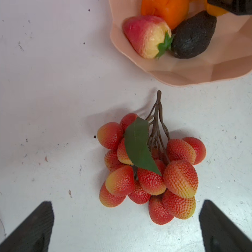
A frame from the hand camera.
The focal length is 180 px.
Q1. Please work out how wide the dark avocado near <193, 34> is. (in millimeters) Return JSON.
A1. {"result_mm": 53}

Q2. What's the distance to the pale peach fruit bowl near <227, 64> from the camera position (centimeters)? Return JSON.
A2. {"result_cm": 26.3}

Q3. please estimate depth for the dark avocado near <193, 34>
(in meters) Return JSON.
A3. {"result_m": 0.261}

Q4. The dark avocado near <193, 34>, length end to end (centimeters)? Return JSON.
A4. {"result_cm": 7.7}

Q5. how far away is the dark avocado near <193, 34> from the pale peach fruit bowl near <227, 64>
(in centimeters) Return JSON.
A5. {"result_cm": 6.4}

